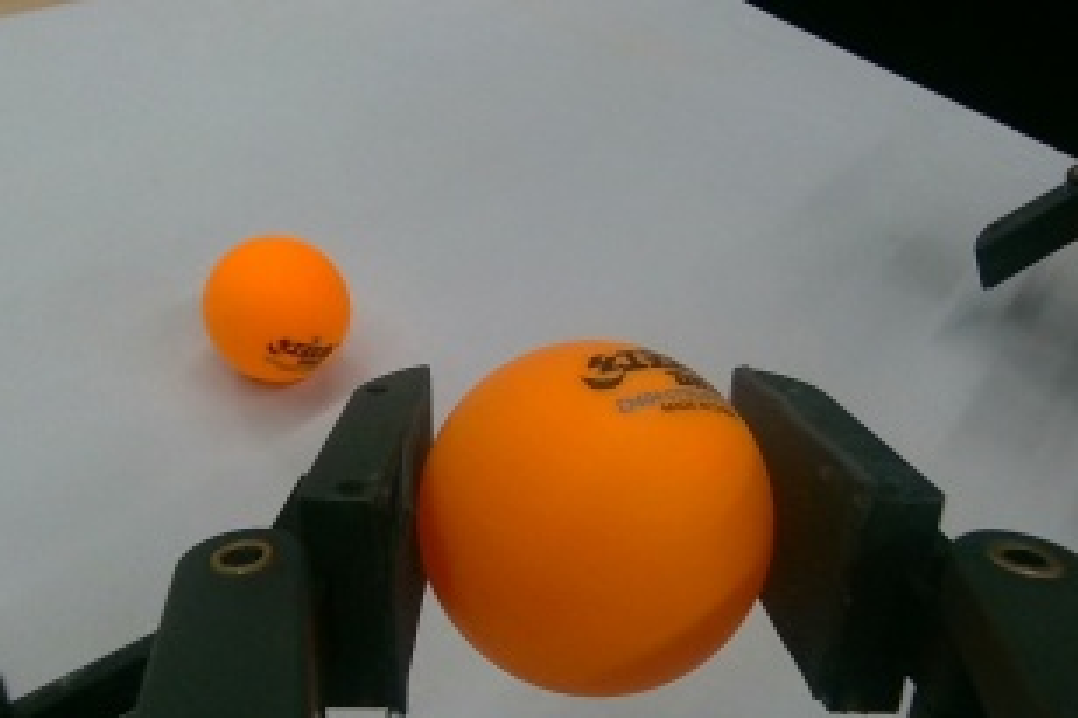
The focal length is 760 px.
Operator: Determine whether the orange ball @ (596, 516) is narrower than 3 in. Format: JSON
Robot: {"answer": true}
